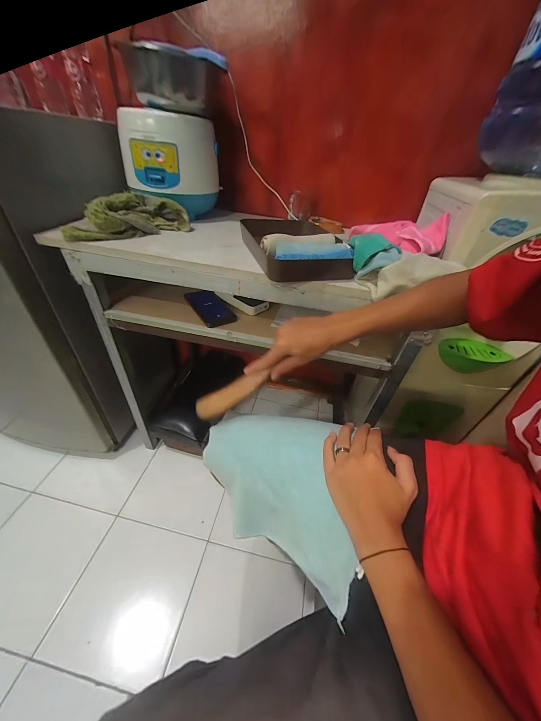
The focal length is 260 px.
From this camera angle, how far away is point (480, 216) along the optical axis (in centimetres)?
48.1

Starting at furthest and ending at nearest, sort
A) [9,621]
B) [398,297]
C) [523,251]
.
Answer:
1. [9,621]
2. [398,297]
3. [523,251]

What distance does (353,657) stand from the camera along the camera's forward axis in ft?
0.778

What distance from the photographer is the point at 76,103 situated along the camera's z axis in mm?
625

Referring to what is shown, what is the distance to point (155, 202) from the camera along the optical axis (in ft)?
2.024

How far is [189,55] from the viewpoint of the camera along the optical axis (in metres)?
0.502

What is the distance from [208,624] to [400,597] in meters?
0.576

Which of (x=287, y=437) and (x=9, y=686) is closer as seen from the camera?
(x=287, y=437)

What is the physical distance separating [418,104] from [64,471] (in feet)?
5.631

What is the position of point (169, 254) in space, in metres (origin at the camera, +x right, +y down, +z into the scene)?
(-0.212, -0.222, 0.541)

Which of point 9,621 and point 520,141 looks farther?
point 9,621

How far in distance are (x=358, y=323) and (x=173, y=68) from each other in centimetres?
65.2

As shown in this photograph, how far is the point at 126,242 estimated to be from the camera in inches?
20.66

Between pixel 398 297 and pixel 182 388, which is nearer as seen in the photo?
pixel 398 297

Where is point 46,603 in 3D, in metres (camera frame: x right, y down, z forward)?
(-0.575, 0.625, 0.659)

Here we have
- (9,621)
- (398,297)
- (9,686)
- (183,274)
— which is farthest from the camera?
(9,621)

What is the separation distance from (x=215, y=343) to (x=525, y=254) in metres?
0.522

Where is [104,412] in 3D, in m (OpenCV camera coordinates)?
(-0.555, 0.173, 0.858)

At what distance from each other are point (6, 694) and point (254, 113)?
1.439 m

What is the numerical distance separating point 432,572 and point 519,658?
0.076 meters

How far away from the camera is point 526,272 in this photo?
0.879ft

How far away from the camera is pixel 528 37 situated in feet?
1.454

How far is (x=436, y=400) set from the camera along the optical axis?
753 mm
